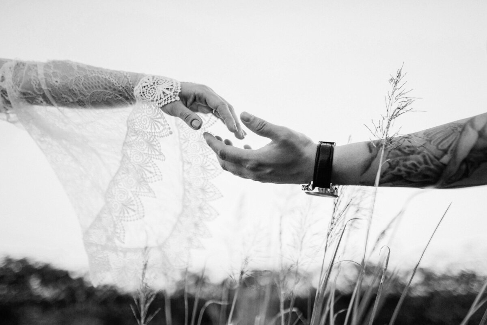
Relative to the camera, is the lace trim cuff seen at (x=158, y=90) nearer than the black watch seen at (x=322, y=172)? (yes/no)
no

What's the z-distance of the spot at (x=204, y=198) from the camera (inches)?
32.5 inches

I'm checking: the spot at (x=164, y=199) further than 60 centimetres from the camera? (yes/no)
yes

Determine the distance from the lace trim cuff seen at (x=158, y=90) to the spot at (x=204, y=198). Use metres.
0.203 metres

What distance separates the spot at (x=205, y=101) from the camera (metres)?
0.785 metres

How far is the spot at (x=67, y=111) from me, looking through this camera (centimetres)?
87.2 centimetres

